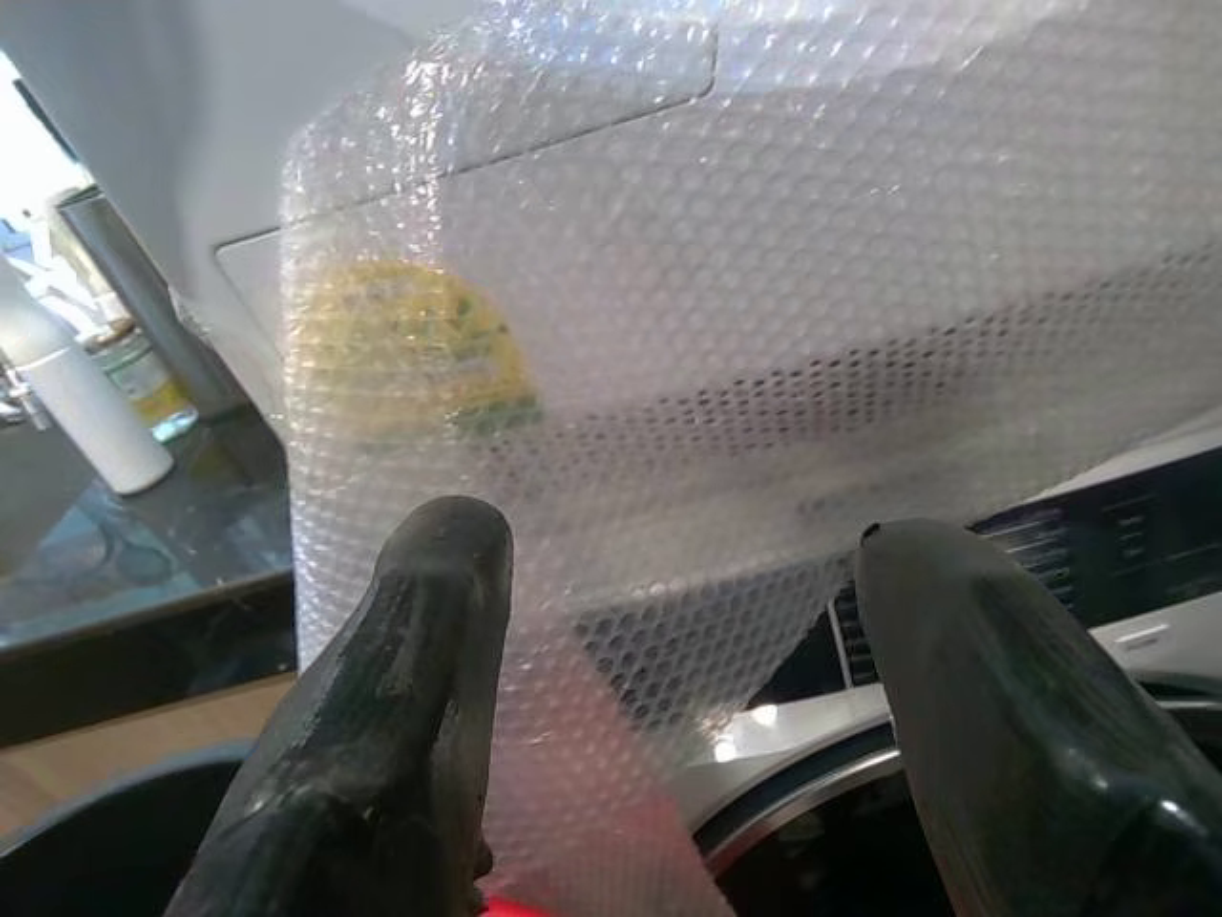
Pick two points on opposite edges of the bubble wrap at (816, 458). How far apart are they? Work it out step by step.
Real span ≈ 34.3 cm
Edges: (291, 458), (1100, 458)
Span in the image = 1100 - 291 = 809 px
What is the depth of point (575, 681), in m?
0.328
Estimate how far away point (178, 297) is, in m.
0.271
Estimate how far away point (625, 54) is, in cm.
22.4
